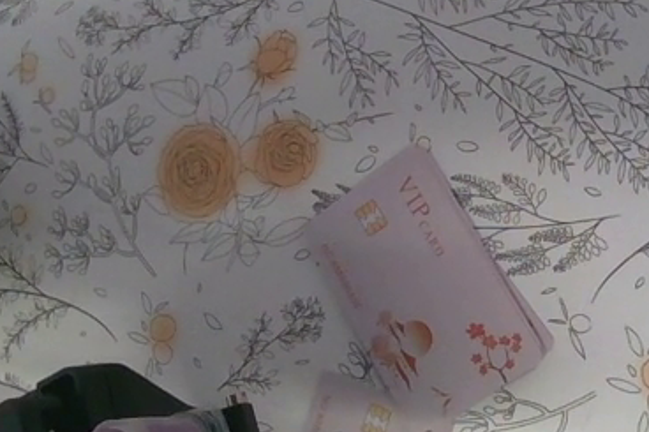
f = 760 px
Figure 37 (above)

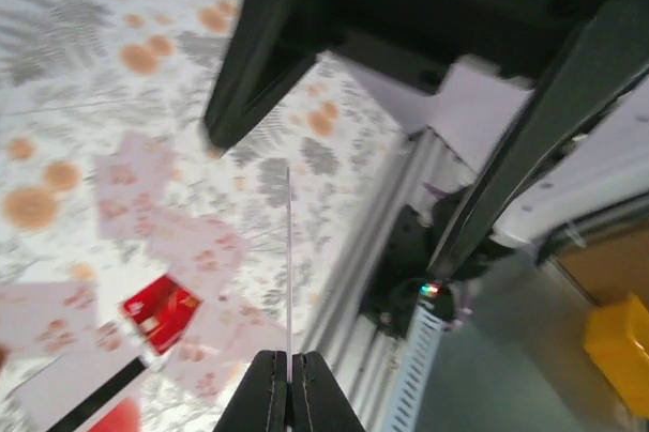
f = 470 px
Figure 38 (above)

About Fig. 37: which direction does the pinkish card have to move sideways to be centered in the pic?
Left.
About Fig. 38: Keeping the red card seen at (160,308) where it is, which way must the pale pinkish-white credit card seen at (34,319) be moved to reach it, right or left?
Right.
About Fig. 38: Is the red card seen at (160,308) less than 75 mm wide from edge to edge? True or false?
True.
